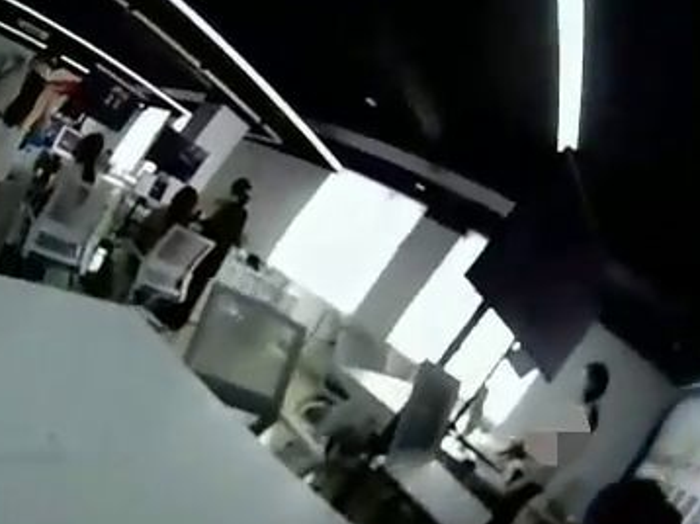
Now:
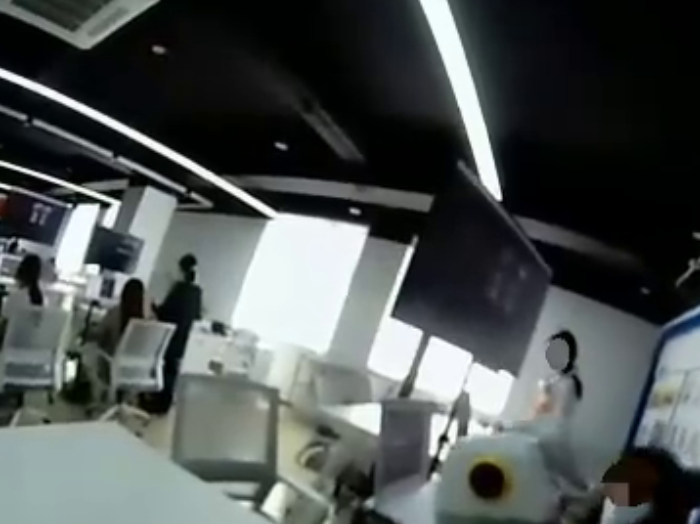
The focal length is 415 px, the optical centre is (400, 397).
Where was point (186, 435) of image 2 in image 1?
[202, 348]
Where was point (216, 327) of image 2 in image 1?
[251, 259]
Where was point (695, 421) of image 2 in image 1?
[693, 487]
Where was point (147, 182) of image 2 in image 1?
[225, 102]
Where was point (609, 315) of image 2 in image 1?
[634, 361]
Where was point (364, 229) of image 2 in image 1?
[421, 208]
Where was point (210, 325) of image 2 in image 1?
[246, 256]
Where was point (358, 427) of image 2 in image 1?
[369, 392]
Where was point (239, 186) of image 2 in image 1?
[314, 131]
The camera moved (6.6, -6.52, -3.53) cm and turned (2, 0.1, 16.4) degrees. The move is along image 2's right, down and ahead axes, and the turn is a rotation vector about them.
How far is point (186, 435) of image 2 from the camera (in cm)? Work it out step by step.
Match in image 1: (202, 348)
Lens distortion: too large to triangulate
Depth ≈ 128.1 cm
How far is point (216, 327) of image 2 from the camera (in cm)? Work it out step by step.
Match in image 1: (251, 259)
Lens distortion: too large to triangulate
Depth ≈ 419.1 cm
